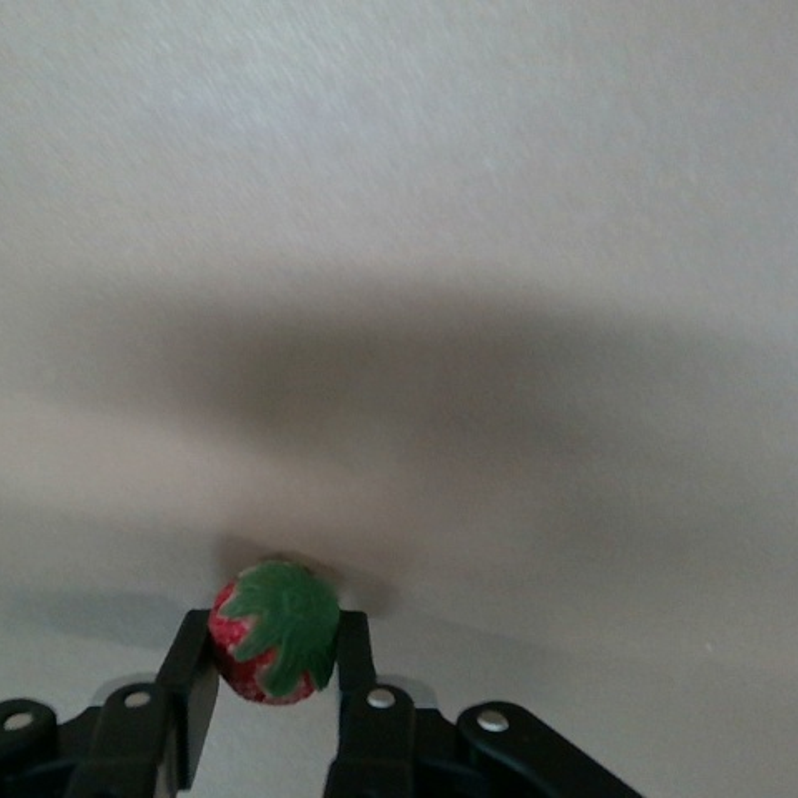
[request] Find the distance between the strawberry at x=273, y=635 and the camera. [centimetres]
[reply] Approximately 13.6 centimetres
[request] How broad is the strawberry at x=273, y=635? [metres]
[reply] Approximately 0.028 metres
